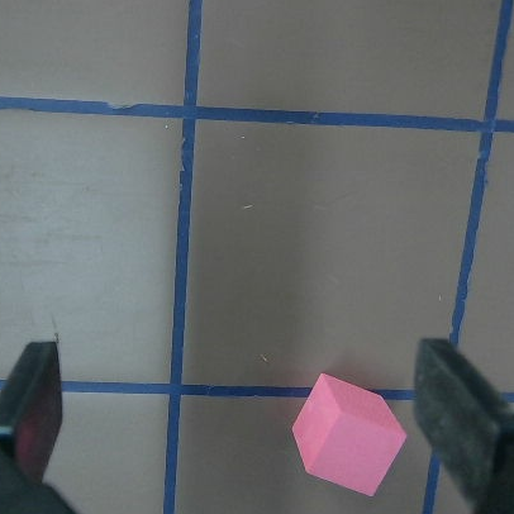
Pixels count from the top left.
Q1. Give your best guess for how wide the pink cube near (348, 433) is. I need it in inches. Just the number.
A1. 3.3

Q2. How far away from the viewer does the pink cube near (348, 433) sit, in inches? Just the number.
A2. 17.9

